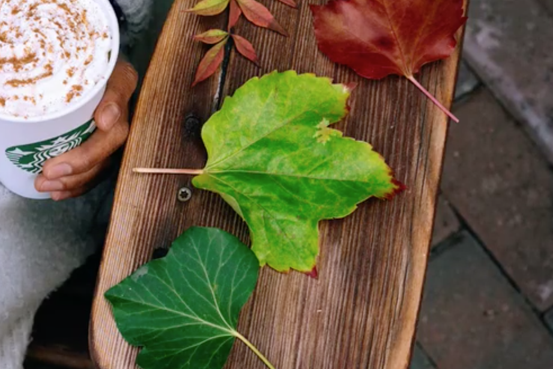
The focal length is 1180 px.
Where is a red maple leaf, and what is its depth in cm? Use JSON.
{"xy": [390, 18], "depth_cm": 61.9}
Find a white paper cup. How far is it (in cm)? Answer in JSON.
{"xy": [39, 132], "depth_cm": 60.0}
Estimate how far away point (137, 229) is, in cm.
59.2
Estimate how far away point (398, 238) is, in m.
0.589
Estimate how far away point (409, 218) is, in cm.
59.3
